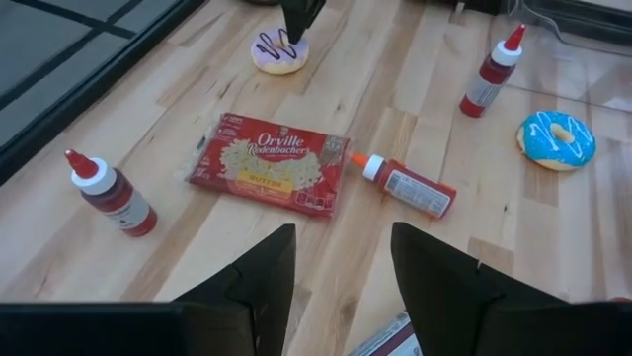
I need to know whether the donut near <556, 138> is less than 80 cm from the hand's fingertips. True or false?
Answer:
true
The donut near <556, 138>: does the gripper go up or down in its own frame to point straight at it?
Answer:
down
